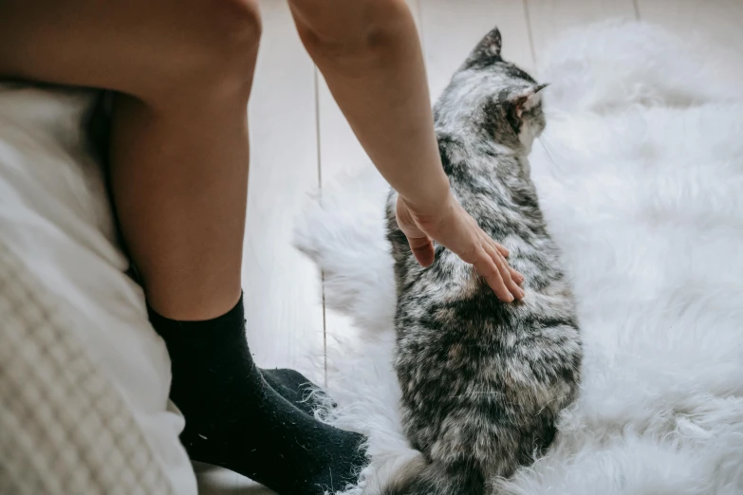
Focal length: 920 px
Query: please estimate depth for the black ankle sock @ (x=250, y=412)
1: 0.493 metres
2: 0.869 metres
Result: 2
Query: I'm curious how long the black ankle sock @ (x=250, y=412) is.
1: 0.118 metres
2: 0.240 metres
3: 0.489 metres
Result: 2
